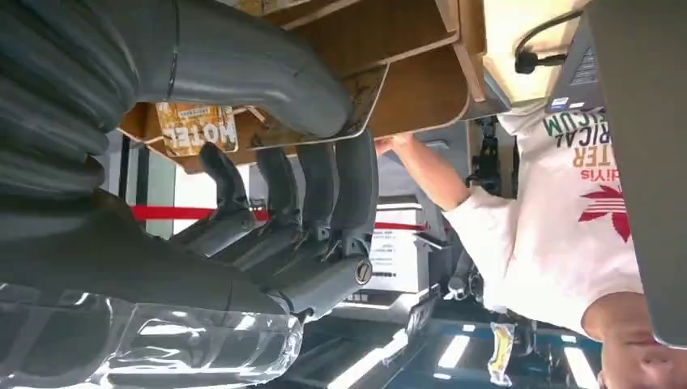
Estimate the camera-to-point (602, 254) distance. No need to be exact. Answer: 60 cm.
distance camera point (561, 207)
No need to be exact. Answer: 65 cm.
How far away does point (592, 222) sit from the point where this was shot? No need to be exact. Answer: 61 cm.
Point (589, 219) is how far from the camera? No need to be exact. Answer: 62 cm.
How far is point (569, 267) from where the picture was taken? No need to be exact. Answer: 62 cm.
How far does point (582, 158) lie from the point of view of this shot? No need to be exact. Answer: 65 cm.
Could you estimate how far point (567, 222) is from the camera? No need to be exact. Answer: 64 cm.
